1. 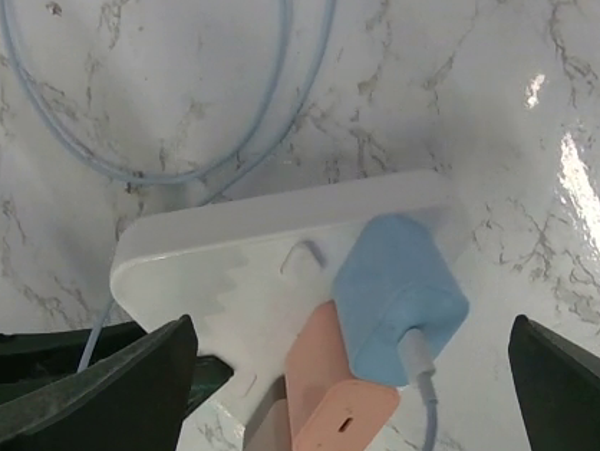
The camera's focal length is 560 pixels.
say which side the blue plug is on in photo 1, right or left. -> right
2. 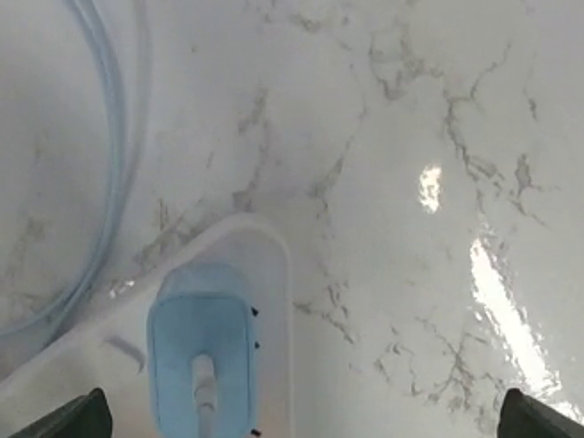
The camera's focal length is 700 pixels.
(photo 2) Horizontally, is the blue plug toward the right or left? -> left
